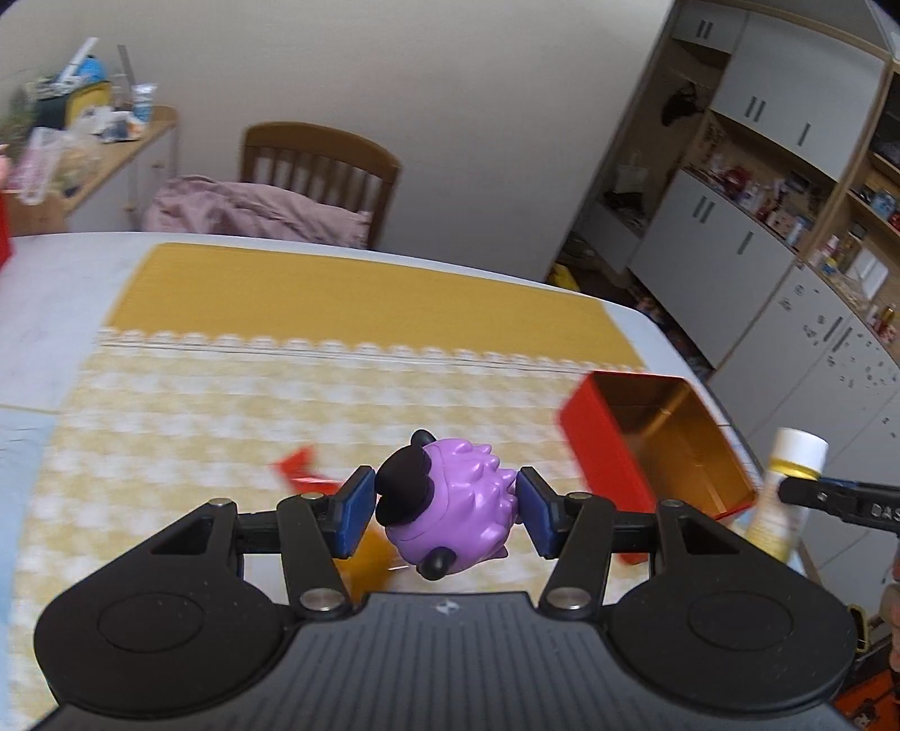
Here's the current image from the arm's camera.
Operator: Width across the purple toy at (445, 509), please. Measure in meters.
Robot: 0.045 meters wide.
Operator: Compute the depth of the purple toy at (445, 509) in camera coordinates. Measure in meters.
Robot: Close to 0.130 meters.
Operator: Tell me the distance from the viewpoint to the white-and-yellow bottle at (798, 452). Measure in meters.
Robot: I'd estimate 0.208 meters.
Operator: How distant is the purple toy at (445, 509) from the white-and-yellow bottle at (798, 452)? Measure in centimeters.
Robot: It comes to 25.3 centimeters.
